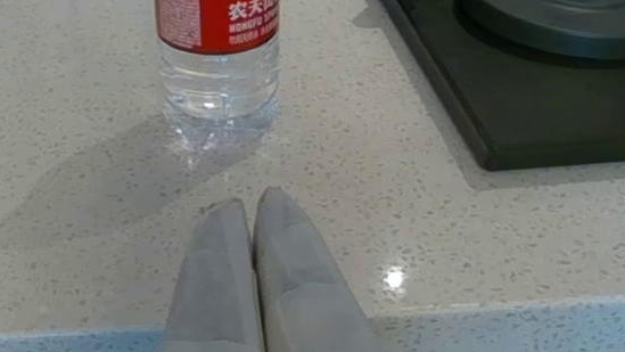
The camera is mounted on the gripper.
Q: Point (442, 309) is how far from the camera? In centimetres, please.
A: about 33.1 cm
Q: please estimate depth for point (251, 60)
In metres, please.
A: about 0.383 m
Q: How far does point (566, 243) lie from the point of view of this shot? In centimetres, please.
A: about 37.2 cm
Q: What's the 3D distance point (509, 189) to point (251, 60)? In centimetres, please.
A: about 14.7 cm
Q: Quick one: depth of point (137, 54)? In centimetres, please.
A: about 49.4 cm
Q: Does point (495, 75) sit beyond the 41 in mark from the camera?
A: no
